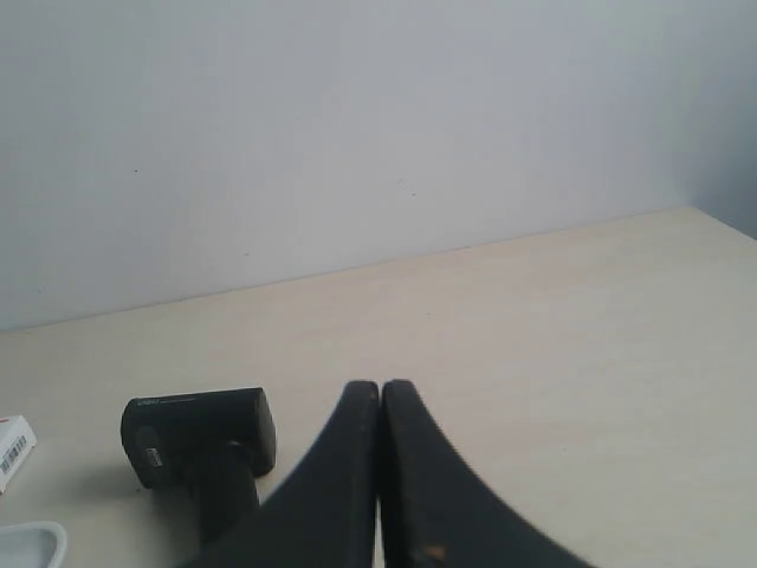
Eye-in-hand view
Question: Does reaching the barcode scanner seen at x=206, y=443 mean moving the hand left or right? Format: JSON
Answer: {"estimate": "left"}

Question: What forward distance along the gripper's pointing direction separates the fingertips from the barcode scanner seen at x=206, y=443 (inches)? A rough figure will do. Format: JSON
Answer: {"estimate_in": 9}

